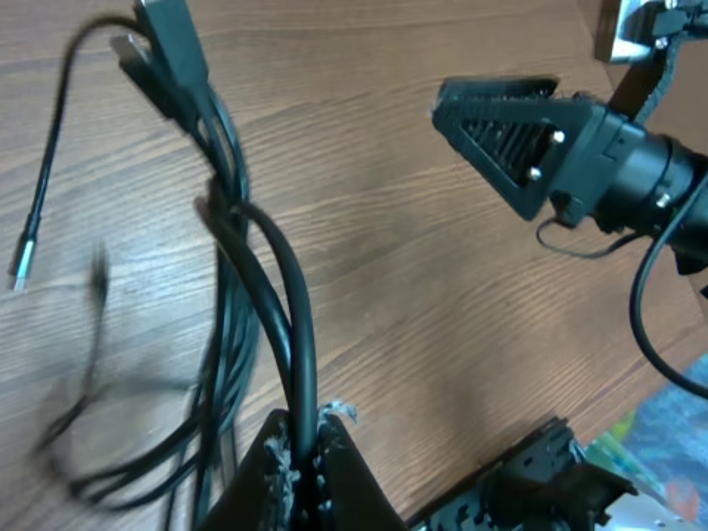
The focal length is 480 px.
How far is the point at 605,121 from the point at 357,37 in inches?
17.88

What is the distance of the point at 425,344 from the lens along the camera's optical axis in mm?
591

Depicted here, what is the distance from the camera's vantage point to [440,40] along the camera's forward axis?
69.8 centimetres

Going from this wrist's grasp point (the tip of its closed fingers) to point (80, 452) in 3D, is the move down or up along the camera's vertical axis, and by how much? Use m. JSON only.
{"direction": "down", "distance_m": 0.131}

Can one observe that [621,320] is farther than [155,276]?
Yes

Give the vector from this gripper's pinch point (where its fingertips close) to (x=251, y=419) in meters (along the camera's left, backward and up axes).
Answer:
(0.095, -0.382, -0.122)

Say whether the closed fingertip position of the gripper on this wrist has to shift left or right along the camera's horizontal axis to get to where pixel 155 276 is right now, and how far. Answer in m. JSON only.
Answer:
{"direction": "left", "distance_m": 0.186}

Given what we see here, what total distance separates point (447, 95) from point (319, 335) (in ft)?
0.939

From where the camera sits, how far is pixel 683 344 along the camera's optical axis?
0.833 meters

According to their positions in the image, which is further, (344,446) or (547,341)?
(547,341)

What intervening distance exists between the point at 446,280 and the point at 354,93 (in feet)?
0.867

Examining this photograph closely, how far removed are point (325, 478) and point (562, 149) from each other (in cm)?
24.4

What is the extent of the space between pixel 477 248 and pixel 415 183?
12.3 cm

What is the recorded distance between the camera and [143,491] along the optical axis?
0.418 metres

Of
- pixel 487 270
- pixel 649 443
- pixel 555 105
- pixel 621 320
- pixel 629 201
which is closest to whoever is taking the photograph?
pixel 555 105

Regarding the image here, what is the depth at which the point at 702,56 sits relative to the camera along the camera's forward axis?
2.504 feet

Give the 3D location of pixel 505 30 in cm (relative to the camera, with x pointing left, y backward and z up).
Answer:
(-23.5, -77.0, 36.9)

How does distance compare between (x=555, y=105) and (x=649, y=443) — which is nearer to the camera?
(x=555, y=105)

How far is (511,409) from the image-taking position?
636 millimetres

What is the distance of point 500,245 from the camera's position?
0.679 metres

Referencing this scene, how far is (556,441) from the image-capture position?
0.632 meters

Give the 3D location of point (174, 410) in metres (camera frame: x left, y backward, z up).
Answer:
(0.171, -0.443, -0.139)

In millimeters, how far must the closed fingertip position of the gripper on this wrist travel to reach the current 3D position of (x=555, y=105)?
231

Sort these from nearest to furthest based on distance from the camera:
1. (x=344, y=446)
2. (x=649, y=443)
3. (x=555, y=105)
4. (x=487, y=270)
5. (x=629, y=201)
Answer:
(x=344, y=446)
(x=555, y=105)
(x=629, y=201)
(x=487, y=270)
(x=649, y=443)

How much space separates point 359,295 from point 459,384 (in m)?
0.173

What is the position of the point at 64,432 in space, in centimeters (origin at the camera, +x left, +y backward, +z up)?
(25.3, -39.6, -14.7)

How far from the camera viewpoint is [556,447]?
631 mm
